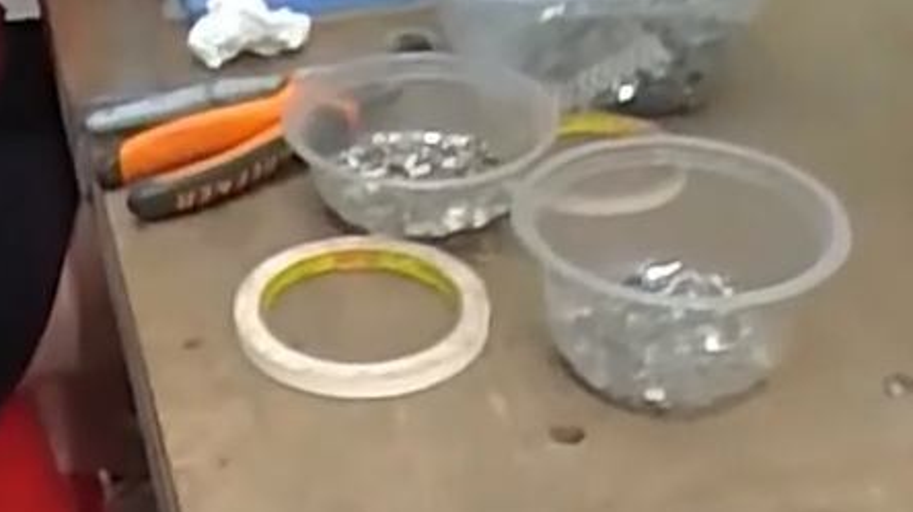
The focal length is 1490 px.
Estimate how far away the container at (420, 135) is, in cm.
66.1
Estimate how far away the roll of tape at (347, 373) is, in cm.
59.0
